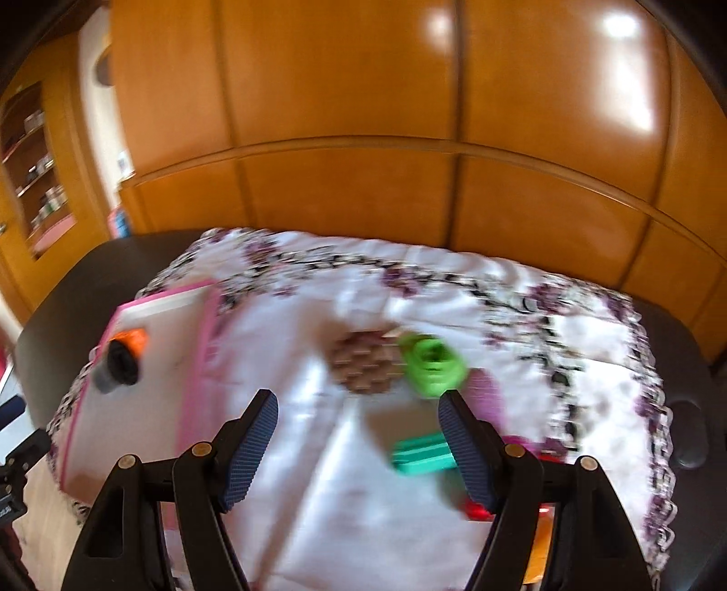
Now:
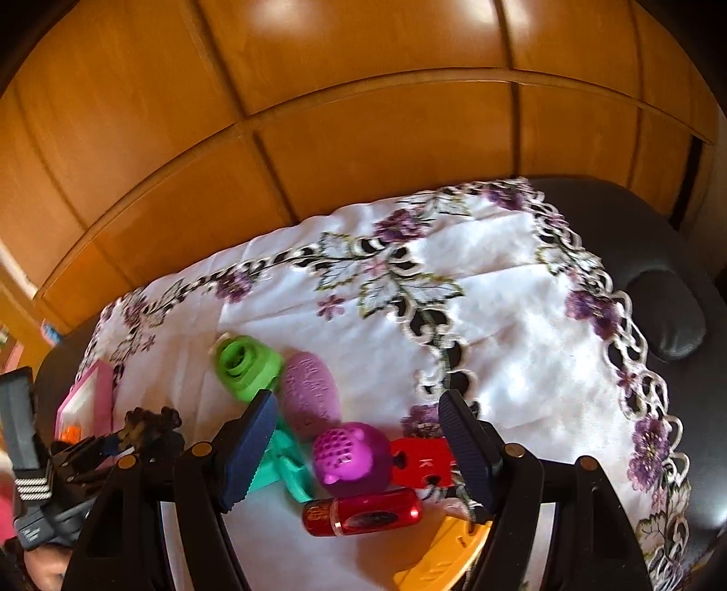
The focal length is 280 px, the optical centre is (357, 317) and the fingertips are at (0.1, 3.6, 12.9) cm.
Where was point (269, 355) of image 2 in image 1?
[460, 362]
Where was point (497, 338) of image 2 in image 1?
[596, 408]
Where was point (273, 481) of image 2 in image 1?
[439, 469]
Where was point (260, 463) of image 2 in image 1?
[452, 449]
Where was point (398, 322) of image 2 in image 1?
[541, 373]
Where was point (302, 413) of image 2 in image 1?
[486, 419]
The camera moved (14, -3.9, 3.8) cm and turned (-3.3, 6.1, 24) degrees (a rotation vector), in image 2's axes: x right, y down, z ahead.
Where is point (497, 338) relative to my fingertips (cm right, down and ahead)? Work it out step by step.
Match in image 1: (596, 408)
Lens distortion: too large to triangulate
Estimated depth ≈ 19.8 cm
Right of the camera ≈ 10.9 cm
Down from the camera ≈ 1.6 cm
Offset = (right, down, depth) − fingertips = (10.9, 1.6, 19.8) − (0.1, 3.6, 12.9) = (10.8, -2.0, 6.9) cm
Would the fingertips close on that exact spot? no
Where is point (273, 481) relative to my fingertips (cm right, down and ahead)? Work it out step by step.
Match in image 1: (439, 469)
Lens distortion: too large to triangulate
Estimated depth ≈ 15.7 cm
Right of the camera ≈ -5.6 cm
Down from the camera ≈ 10.9 cm
Offset = (right, down, depth) − fingertips = (-5.6, 10.9, 15.7) − (0.1, 3.6, 12.9) = (-5.7, 7.3, 2.8) cm
Would the fingertips close on that exact spot? no
